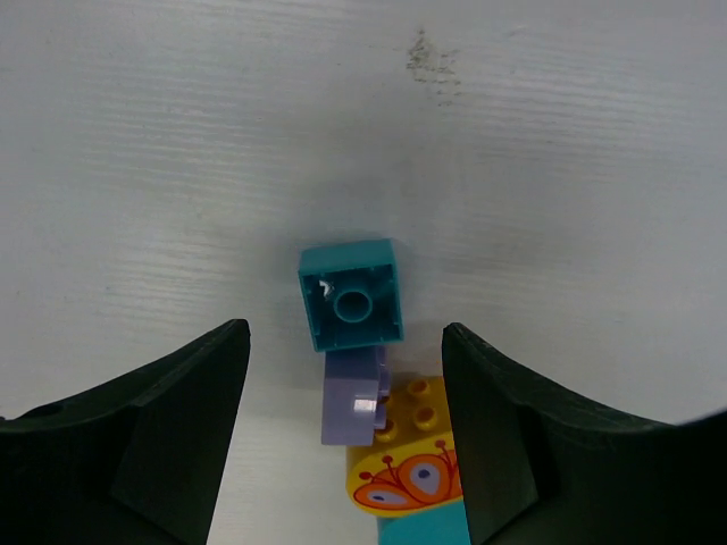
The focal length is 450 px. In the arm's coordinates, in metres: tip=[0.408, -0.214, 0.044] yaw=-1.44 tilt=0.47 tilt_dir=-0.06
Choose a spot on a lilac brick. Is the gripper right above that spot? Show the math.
Lilac brick: at (350, 397)
Going straight down, the gripper lands at: (341, 323)
Gap right in the image ~ 0.002 m
Gap up in the image ~ -0.024 m
Image right, in the arm's axes = (cos(yaw), sin(yaw)) = (cos(-1.44), sin(-1.44)) = (0.130, -0.991)
Image up, in the arm's axes = (-sin(yaw), cos(yaw)) = (0.991, 0.130)
Move = gap right * image right + gap up * image up = 0.002 * (0.130, -0.991) + (-0.024) * (0.991, 0.130) = (-0.024, -0.005) m
Goal = tip + move = (0.408, -0.214) + (-0.024, -0.005) = (0.384, -0.219) m
Distance to move = sqrt((-0.024)**2 + (-0.005)**2) = 0.025 m
Lined up (within 0.02 m)? 0.025 >= 0.02, so no
